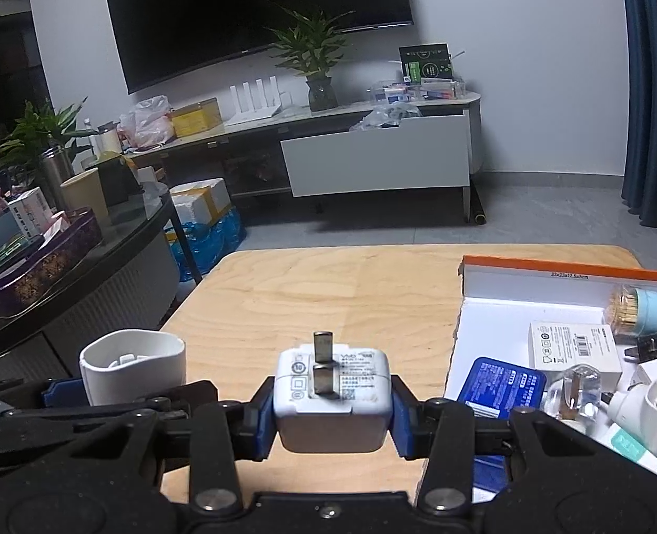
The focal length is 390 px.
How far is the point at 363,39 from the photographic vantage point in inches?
52.74

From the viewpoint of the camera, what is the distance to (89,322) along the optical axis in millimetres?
544

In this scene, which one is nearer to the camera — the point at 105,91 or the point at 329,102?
the point at 329,102

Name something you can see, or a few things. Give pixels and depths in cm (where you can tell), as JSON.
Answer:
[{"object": "clear plug", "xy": [575, 390]}, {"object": "orange-rimmed white box", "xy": [498, 328], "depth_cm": 32.1}, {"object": "white square charger", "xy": [333, 396], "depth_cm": 10.8}, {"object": "toothpick jar", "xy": [644, 312], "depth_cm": 24.4}, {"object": "glass-topped round table", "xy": [126, 231]}, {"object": "blue pack", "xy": [501, 386], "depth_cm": 23.2}]

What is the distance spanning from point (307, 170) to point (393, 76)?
57.7cm

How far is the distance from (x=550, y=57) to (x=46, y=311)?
65.82 inches

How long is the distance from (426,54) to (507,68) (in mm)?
331

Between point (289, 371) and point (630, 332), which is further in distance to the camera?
point (630, 332)

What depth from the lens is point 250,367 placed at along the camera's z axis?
0.34 m

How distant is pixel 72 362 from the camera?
52.5cm

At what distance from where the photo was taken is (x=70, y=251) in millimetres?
485

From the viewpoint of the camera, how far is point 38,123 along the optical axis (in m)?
0.68

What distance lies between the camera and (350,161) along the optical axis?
116.2cm

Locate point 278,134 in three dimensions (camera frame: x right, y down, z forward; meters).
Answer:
(-0.171, -0.456, 1.288)

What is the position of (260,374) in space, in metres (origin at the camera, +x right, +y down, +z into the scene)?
(-0.060, 0.094, 0.333)

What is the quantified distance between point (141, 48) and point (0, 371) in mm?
1594

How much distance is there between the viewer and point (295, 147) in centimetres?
117.5
